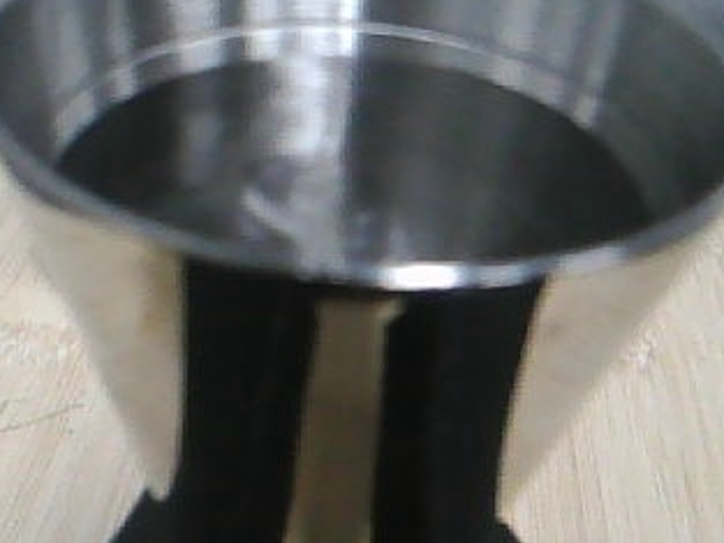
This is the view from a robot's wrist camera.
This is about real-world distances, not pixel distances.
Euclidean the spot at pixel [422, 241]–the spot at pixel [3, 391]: 149mm
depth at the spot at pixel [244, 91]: 99mm
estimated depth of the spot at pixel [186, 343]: 63mm
